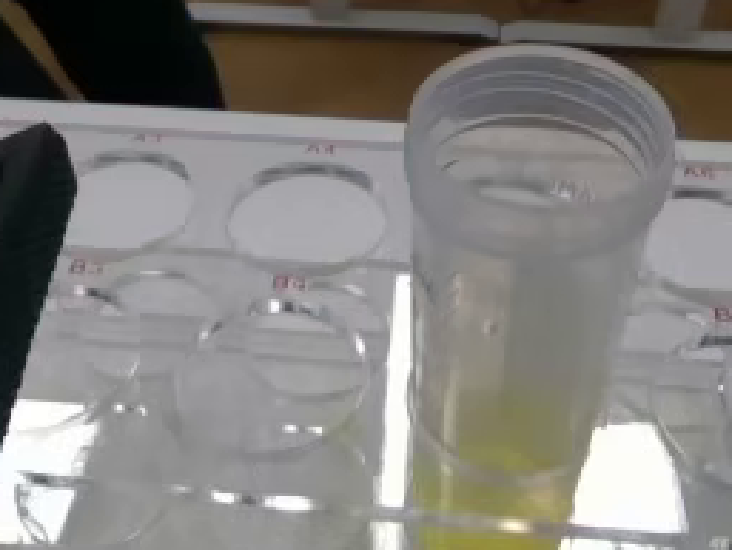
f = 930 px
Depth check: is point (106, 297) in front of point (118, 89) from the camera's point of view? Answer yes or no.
Yes
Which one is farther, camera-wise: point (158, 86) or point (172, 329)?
Point (158, 86) is further away.
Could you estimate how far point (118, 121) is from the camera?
That's 301 millimetres.
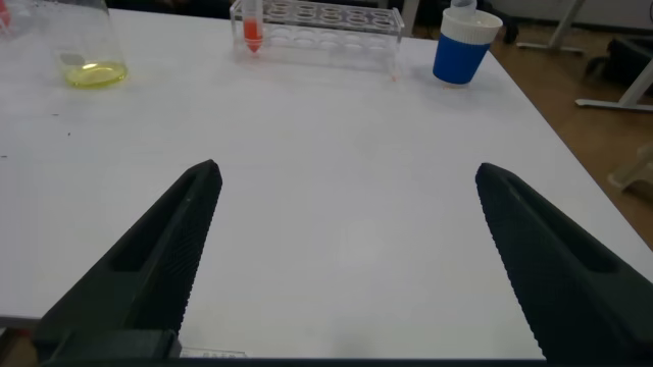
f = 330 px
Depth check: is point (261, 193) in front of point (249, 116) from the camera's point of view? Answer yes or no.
Yes
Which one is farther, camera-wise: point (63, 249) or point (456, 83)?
Point (456, 83) is further away.
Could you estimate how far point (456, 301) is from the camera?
That's 246 millimetres.
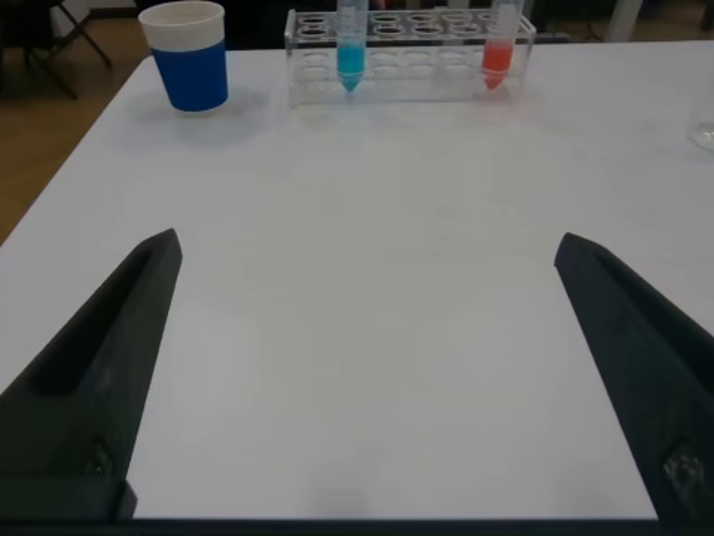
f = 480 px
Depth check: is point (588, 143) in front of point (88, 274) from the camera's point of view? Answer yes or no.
No
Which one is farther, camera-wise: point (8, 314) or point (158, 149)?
Point (158, 149) is further away.
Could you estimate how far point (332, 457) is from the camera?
That's 230 millimetres.
